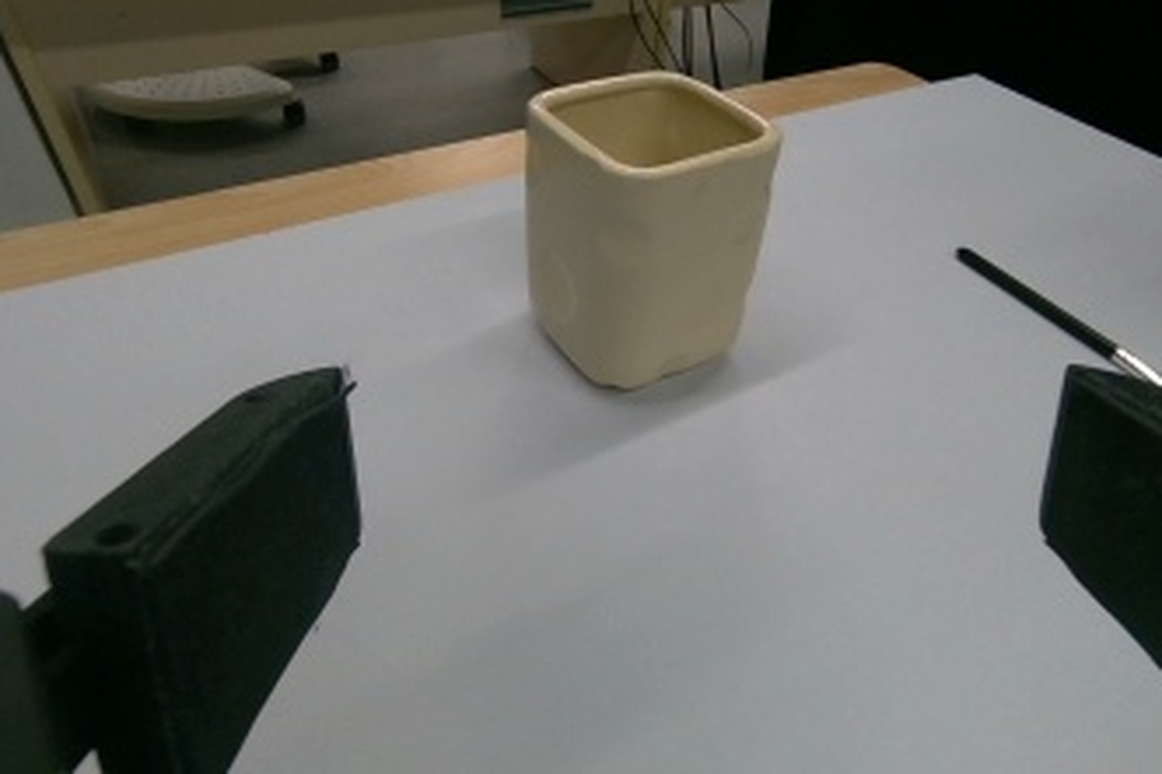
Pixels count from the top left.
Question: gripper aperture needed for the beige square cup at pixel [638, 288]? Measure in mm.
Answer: About 96 millimeters.

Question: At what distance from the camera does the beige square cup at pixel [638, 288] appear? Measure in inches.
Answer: About 11.4 inches.

